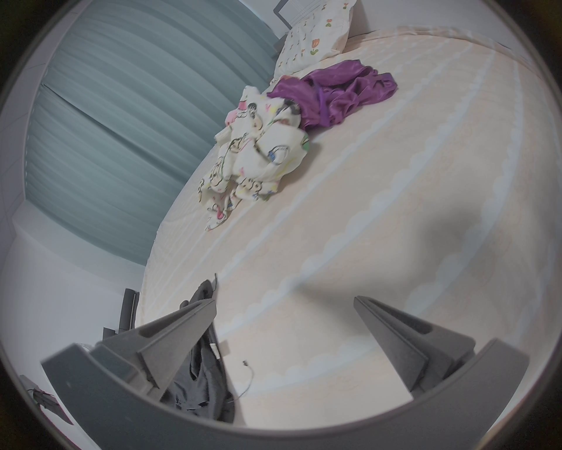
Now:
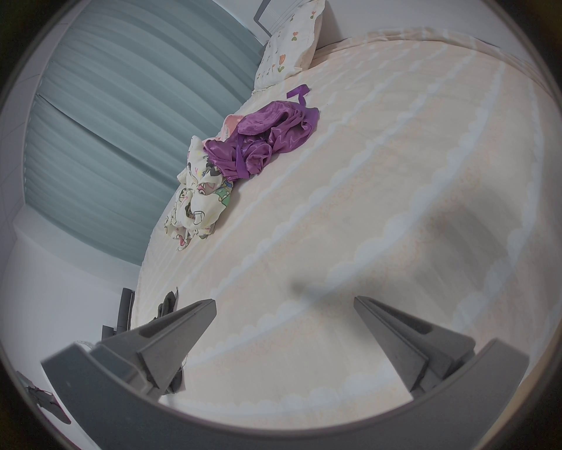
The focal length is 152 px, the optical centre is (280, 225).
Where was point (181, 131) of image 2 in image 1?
[191, 120]
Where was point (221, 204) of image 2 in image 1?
[301, 148]
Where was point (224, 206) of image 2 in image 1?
[305, 152]
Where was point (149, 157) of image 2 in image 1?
[157, 148]
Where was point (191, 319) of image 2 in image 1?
on the gripper
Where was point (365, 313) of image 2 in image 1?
on the gripper
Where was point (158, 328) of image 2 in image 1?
on the gripper
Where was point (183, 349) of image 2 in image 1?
on the gripper
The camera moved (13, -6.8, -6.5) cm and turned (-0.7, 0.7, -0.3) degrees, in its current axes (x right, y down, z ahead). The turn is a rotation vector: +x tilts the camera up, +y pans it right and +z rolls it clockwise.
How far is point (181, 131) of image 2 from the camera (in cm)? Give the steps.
Same point in image 1: (191, 120)
Lens distortion: too large to triangulate
Depth ≈ 110.3 cm
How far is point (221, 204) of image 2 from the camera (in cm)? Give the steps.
Same point in image 1: (301, 148)
Lens distortion: too large to triangulate
Depth ≈ 24.8 cm
